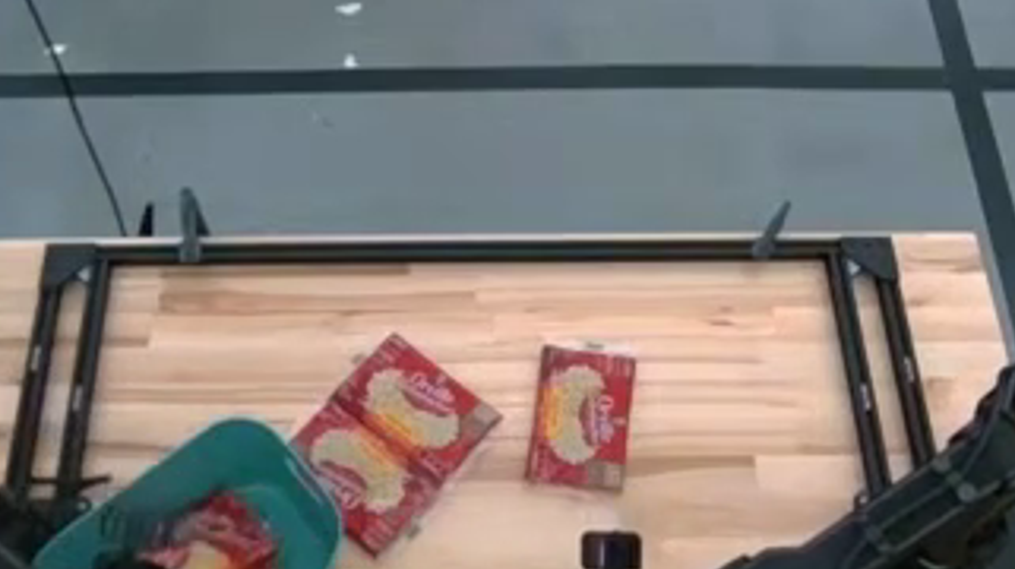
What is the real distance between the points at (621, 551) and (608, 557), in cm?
1.5
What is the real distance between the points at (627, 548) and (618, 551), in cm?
1.1
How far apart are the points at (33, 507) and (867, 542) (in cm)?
72.0
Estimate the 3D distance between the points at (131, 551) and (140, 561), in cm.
2.2
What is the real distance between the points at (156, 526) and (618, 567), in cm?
37.0
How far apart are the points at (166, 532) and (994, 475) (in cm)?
59.7
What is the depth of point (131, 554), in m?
0.80
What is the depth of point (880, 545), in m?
0.66
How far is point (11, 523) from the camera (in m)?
0.89
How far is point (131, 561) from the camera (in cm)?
80.1
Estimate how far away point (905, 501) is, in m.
0.65
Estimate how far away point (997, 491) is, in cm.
63.1
